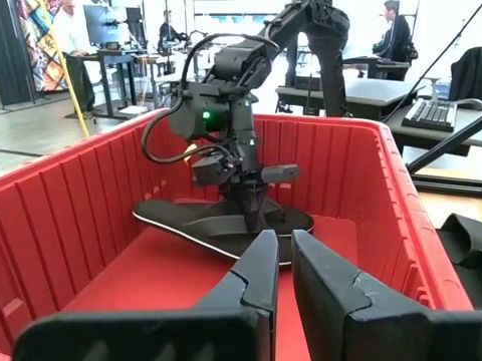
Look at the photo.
The in-plane displacement between the gripper axis and the bin seen at <42, 247> amounts to 26.7 centimetres to the left and 15.1 centimetres down.
The forward distance from the fingertips along the gripper's axis to the bin seen at <42, 247> is 24.4 centimetres.
